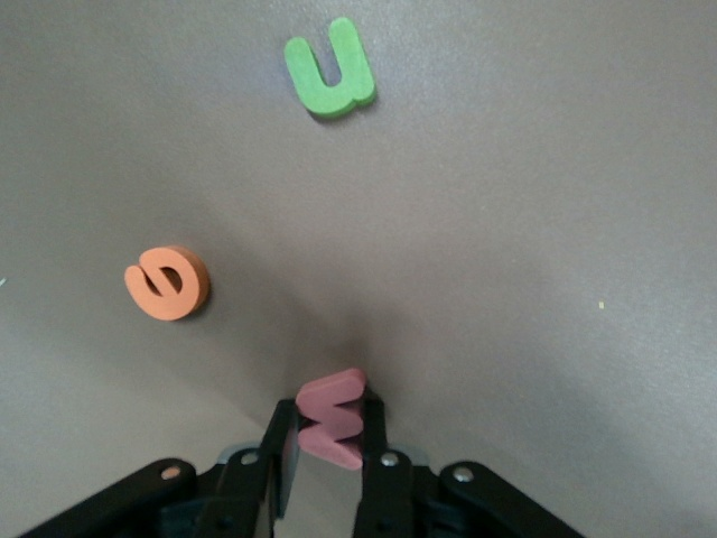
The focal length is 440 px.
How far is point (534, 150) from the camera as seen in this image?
0.135 meters

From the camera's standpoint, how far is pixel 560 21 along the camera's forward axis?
128 mm

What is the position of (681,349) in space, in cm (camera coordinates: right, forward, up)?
(10.7, 14.3, -2.6)

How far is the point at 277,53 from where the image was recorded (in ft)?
0.449

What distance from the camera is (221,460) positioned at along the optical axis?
0.164m

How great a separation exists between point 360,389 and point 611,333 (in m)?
0.086

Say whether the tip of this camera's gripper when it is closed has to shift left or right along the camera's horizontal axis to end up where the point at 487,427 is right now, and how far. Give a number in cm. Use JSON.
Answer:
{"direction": "right", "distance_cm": 5.6}

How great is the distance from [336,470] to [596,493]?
0.095 meters

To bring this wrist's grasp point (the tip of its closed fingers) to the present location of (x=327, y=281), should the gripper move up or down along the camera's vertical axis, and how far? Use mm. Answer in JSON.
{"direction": "up", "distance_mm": 56}

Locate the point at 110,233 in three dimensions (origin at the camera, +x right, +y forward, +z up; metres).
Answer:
(-0.090, 0.154, 0.013)

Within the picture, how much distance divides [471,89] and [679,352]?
111 mm

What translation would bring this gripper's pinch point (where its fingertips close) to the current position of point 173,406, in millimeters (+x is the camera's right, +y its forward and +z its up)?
(-61, 1, 8)

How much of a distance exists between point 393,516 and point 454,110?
0.113m

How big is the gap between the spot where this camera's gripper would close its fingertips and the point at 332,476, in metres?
0.019

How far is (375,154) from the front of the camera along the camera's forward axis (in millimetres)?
140

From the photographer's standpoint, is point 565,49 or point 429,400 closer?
point 565,49

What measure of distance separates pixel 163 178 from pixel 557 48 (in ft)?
0.437

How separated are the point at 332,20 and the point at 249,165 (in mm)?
52

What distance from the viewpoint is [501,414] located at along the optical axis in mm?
153

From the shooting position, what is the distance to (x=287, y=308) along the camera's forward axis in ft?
0.502

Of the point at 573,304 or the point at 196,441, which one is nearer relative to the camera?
the point at 573,304

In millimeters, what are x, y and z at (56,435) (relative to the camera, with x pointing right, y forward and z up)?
(-123, 173, -66)

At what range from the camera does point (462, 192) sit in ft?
0.459

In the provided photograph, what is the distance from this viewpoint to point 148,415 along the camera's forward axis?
0.548ft
